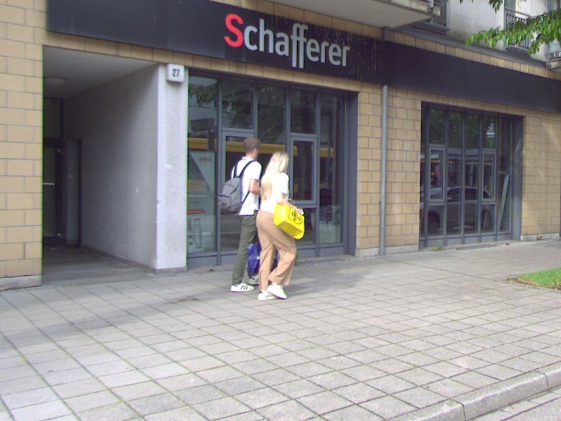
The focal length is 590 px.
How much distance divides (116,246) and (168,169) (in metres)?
2.16

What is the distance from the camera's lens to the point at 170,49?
28.6 feet

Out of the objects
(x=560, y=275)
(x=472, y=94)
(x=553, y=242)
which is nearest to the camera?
(x=560, y=275)

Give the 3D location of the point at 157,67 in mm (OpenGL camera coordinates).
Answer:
(-1744, 1997, -8853)

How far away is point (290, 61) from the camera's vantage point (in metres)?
9.63

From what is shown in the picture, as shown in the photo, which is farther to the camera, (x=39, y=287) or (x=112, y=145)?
(x=112, y=145)

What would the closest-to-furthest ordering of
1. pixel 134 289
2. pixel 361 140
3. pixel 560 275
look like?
pixel 134 289, pixel 560 275, pixel 361 140

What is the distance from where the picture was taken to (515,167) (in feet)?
45.9

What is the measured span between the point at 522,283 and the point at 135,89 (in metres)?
6.55

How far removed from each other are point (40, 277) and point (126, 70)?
10.9 ft

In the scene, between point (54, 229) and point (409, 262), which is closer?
point (409, 262)

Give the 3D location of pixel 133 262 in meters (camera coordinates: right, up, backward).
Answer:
(-2.28, -0.78, -9.77)

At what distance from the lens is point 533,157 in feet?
45.3

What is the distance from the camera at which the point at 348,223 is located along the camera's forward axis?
1118cm

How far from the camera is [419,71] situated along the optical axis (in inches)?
445

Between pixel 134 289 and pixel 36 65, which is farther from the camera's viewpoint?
pixel 36 65

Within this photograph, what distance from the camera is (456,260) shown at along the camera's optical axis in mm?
10299

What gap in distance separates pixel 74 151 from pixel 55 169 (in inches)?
22.7

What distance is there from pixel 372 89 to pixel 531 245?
5218mm

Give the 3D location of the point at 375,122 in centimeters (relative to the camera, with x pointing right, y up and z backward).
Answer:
(179, 159, -1098)

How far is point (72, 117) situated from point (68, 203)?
176 centimetres

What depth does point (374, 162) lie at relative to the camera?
1101cm

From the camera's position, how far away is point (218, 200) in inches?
300
